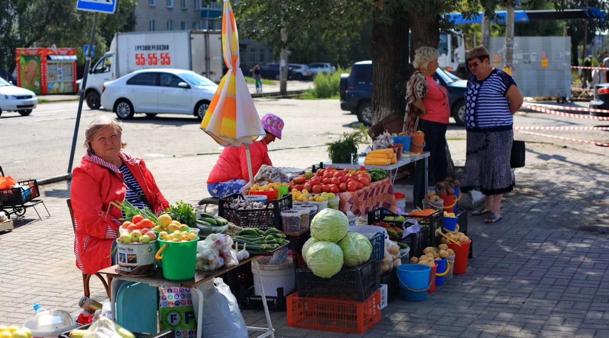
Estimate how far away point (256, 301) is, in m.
5.434
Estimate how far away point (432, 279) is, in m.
5.742
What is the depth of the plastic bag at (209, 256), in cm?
397.9
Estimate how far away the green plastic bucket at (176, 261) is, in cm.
378.7
